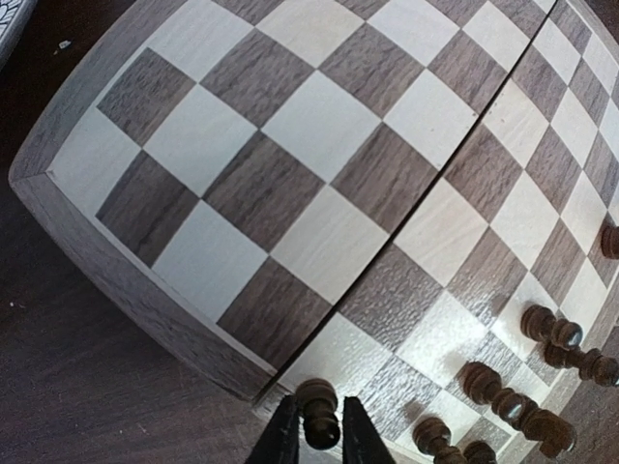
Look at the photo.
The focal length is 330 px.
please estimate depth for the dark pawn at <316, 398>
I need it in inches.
3.8

